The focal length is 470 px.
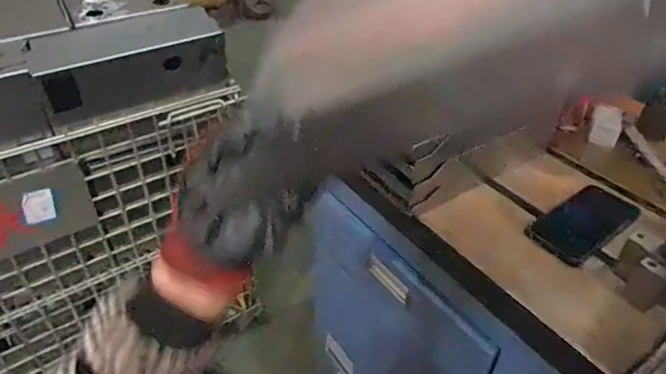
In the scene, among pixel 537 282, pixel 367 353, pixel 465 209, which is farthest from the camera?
pixel 367 353

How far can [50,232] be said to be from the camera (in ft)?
2.71

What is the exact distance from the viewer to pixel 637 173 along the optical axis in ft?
2.70

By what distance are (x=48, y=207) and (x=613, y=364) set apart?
83.4 cm

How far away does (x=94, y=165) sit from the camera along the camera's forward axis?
811 millimetres

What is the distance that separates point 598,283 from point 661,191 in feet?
0.82

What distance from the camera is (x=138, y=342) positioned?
31.4 cm

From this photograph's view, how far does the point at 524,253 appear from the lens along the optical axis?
656mm

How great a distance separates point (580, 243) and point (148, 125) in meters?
0.72

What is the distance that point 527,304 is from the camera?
60.5 cm

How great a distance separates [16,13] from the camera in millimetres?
887

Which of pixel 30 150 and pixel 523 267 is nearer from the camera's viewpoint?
pixel 523 267

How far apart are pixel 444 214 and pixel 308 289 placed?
0.69 m

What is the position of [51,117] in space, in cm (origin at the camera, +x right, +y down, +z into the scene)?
(-44.1, -10.9, 71.4)

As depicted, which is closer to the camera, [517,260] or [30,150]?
[517,260]

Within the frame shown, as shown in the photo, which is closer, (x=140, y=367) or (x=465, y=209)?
(x=140, y=367)

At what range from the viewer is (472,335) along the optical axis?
0.70 m

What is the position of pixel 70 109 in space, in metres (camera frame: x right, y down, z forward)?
(-0.418, -0.123, 0.727)

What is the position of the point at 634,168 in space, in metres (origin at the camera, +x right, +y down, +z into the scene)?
(0.503, -0.033, 0.823)

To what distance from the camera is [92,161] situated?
0.81 metres

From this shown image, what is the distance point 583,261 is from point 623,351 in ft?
0.42

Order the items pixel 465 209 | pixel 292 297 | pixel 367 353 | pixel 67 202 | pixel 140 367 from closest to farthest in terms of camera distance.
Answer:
1. pixel 140 367
2. pixel 465 209
3. pixel 67 202
4. pixel 367 353
5. pixel 292 297

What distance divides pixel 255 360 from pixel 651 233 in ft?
3.15
